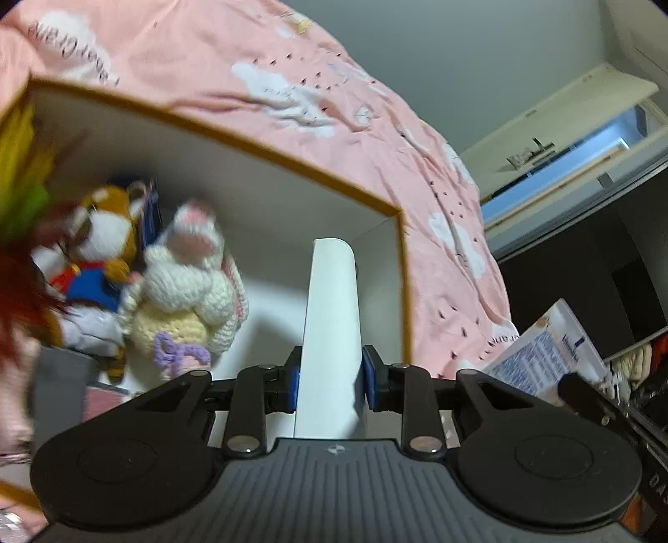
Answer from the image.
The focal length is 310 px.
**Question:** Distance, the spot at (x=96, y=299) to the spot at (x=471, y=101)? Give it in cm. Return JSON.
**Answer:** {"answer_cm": 247.9}

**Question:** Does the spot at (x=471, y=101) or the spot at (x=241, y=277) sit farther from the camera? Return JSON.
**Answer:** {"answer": "spot at (x=471, y=101)"}

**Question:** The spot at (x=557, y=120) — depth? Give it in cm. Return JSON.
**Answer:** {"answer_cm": 156.3}

